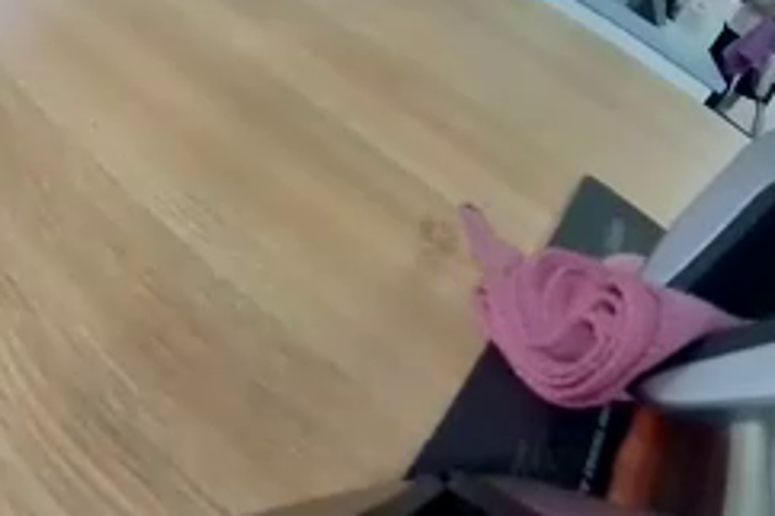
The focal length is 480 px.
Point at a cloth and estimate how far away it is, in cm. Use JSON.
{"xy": [565, 318], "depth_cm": 13.4}
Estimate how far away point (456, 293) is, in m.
0.17
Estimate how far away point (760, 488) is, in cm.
15.3
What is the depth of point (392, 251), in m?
0.17
